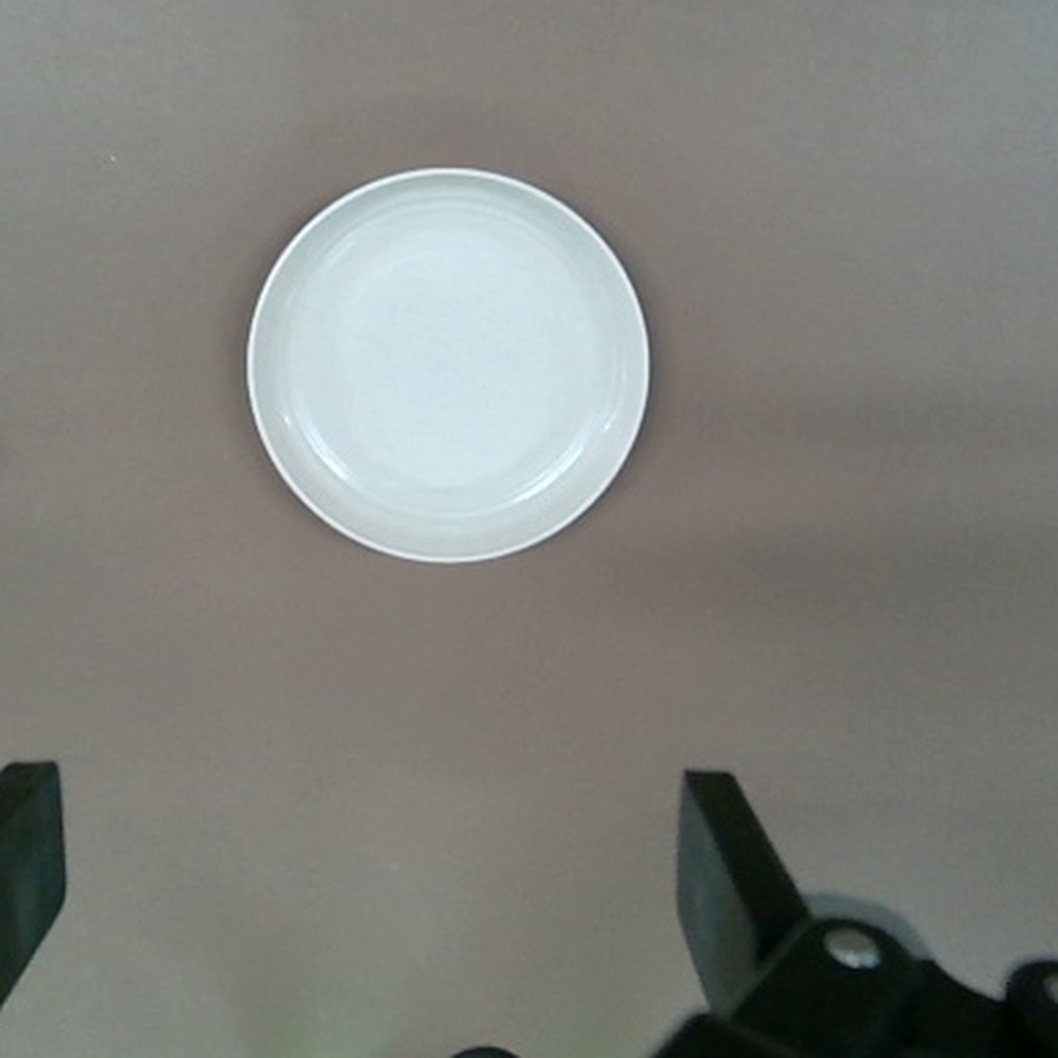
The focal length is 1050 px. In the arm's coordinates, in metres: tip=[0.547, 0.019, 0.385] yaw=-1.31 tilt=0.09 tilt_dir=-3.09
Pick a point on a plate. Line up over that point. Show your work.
Plate: pixel (446, 332)
Where the gripper would land: (433, 376)
Gap right in the image ≈ 0.006 m
Gap up in the image ≈ 0.023 m
Image right, in the arm's axes = (cos(yaw), sin(yaw)) = (cos(-1.31), sin(-1.31)) = (0.258, -0.966)
Image up, in the arm's axes = (-sin(yaw), cos(yaw)) = (0.966, 0.258)
Move = gap right * image right + gap up * image up = 0.006 * (0.258, -0.966) + 0.023 * (0.966, 0.258) = (0.024, 0.000) m
New position = tip + move = (0.547, 0.019) + (0.024, 0.000) = (0.571, 0.019) m
Length of the move = sqrt(0.024^2 + 0.000^2) = 0.024 m
Lined up to begin with (within 0.02 m)? 0.024 >= 0.02, so no
